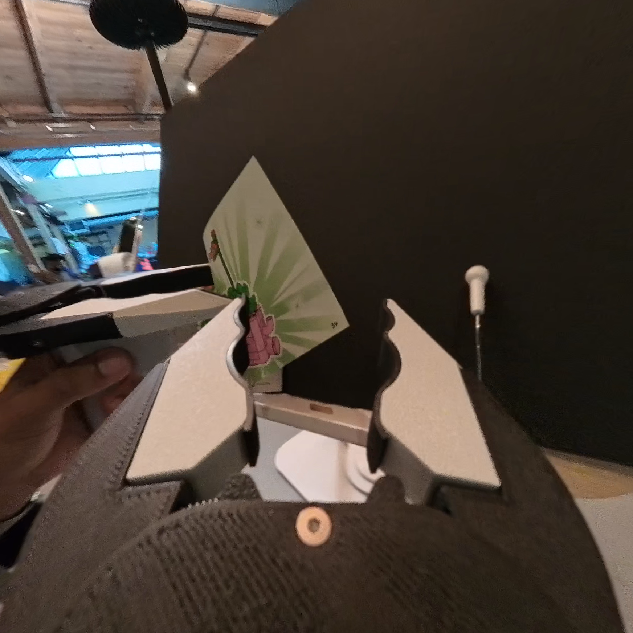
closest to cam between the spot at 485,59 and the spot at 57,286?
The spot at 485,59
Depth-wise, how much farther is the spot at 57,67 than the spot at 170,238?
Approx. 3476 mm
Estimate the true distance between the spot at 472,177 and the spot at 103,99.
Approx. 6635 mm
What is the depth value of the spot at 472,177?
Approx. 151 mm
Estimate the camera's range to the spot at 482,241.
Approx. 147 mm
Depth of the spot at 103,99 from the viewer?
Approx. 4716 mm
